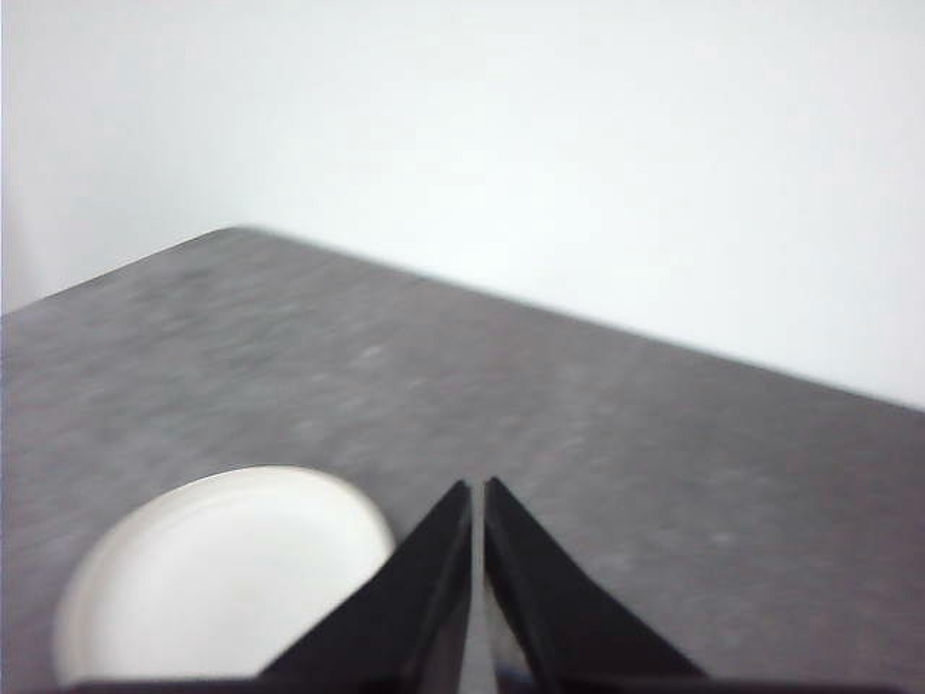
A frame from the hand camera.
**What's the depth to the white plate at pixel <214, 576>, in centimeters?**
Close to 46.5 cm.

